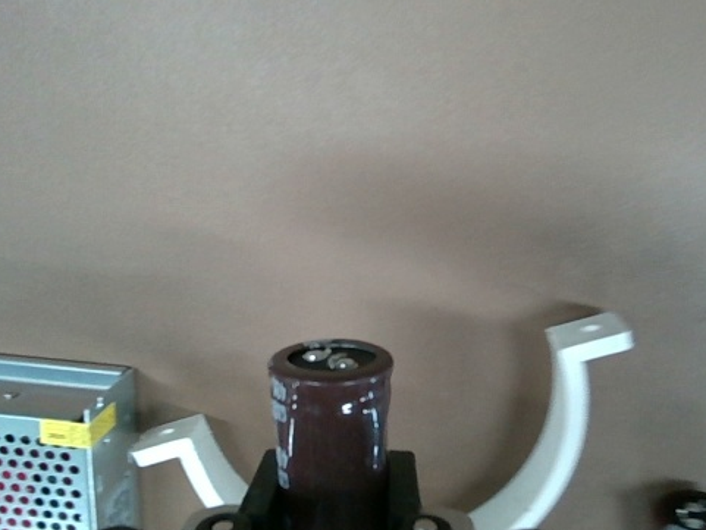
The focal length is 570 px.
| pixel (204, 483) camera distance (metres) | 0.227 |
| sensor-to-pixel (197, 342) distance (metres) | 0.239 |
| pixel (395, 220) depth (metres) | 0.221 |
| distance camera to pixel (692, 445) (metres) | 0.231 |
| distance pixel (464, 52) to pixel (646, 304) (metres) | 0.120 |
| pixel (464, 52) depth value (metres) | 0.206 |
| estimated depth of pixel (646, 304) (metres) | 0.220 |
